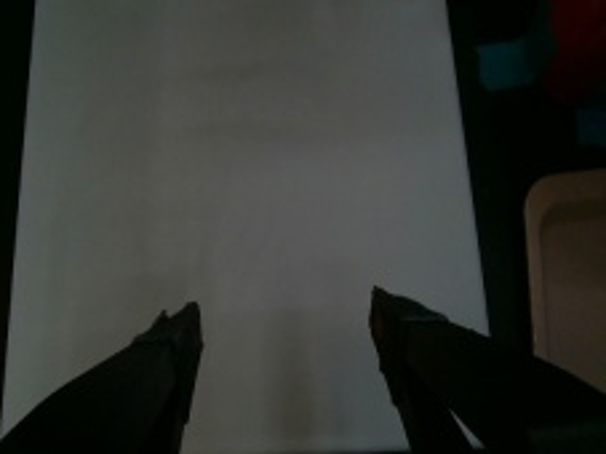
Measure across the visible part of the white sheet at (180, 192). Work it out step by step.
Actual size ≈ 26.2 cm
Endpoints: (22, 192), (468, 192)
Apparent size = 468 − 22 = 446 px
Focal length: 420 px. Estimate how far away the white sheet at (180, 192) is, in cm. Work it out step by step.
Distance from the camera = focal length × actual size ÷ apparent size = 420 × 26.2 ÷ 446 = 24.7 cm
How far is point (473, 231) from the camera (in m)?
0.225
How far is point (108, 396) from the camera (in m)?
0.088
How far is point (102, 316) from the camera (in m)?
0.235
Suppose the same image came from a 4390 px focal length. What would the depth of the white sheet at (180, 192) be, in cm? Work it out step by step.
Distance from the camera = focal length × actual size ÷ apparent size = 4390 × 26.2 ÷ 446 = 257.9 cm
